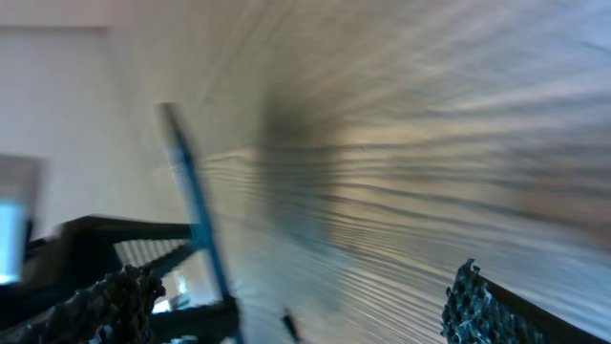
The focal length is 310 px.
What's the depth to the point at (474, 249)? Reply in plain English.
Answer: From where the picture was taken, the point at (474, 249) is about 123mm away.
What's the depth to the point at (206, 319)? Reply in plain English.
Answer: From where the picture was taken, the point at (206, 319) is about 148mm away.
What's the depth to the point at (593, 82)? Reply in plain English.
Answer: From where the picture was taken, the point at (593, 82) is about 82mm away.
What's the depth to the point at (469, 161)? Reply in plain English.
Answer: From where the picture was taken, the point at (469, 161) is about 115mm away.
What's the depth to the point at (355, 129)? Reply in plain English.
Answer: From where the picture was taken, the point at (355, 129) is about 160mm away.
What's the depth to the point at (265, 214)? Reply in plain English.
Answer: From where the picture was taken, the point at (265, 214) is about 282mm away.
